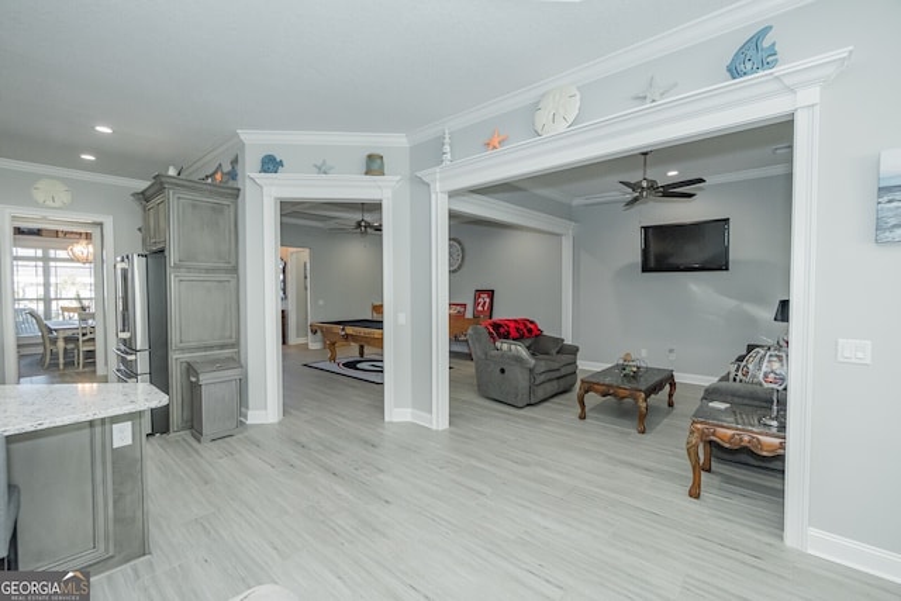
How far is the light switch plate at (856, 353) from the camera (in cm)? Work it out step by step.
Edges: (836, 351), (872, 351)
Real span ≈ 17.0 cm
Apparent span = 872 - 836 = 36 px
Focal length ≈ 410 px
Distance from the camera = focal length × real span / apparent span = 410 × 17.0 / 36 = 193.6 cm
